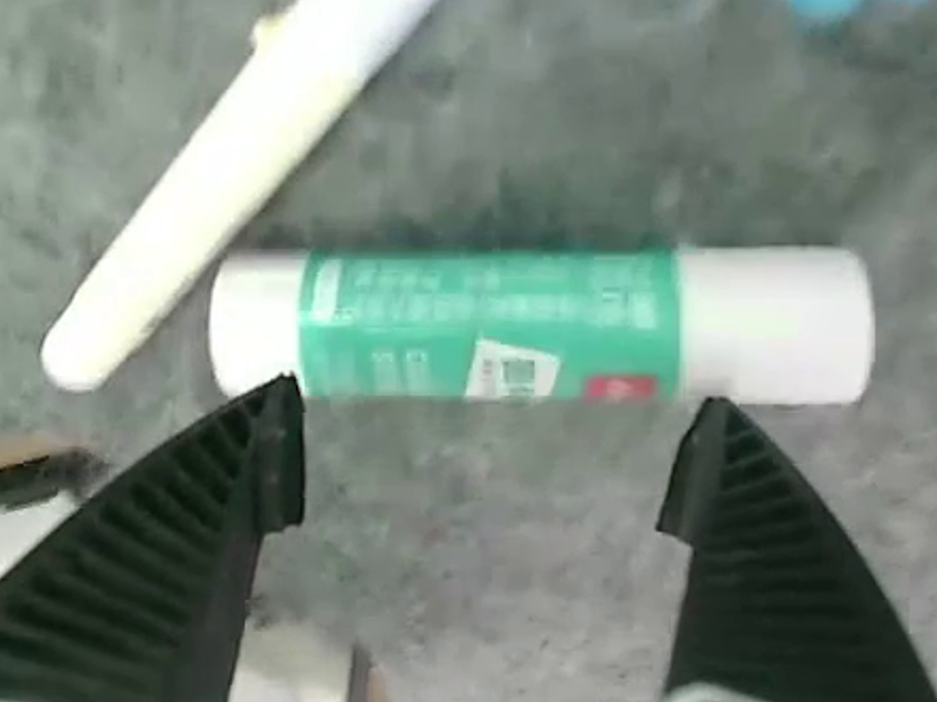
What's the camera depth reading for the green-and-white glue stick at (535, 322)? (Unit: centimeters) Format: JSON
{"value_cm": 13.6}
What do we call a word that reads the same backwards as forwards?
It's called a palindrome.
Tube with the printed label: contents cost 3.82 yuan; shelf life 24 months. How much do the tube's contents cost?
3.82 yuan.
How long is it, the green-and-white glue stick at (535, 322)? (Unit: centimeters) Format: JSON
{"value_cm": 9.3}
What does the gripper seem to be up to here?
Probably getting ready to pick up the tube.
Is the green-and-white glue stick at (535, 322) more than 1 centimeter wide, edge to edge? Format: JSON
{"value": true}
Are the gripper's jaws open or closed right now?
Open.
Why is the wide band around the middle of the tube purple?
It's green, not purple.
